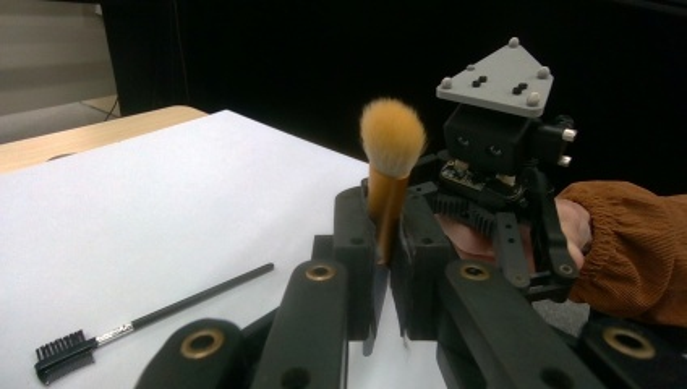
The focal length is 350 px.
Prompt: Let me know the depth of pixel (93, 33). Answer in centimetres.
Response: 141.0cm

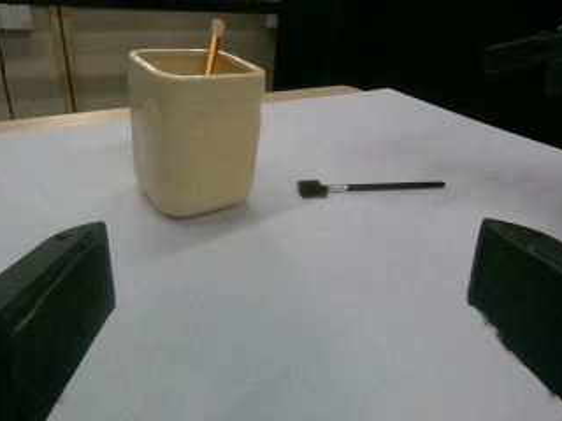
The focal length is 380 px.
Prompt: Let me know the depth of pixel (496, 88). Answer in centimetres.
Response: 109.8cm

